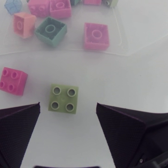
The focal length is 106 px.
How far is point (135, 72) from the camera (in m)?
0.14
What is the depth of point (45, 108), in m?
0.13
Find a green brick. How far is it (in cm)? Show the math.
Pixel: (63, 98)
Endpoints: (50, 97), (77, 100)
Size in pixels = √((77 − 50)² + (100 − 97)²) = 27 px
True size ≈ 3.0 cm
Distance from the camera = focal length × true size / size in pixels = 106 × 3.0 / 27 = 11.8 cm
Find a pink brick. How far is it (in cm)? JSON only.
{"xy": [12, 80], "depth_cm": 11.9}
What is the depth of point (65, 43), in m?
0.15
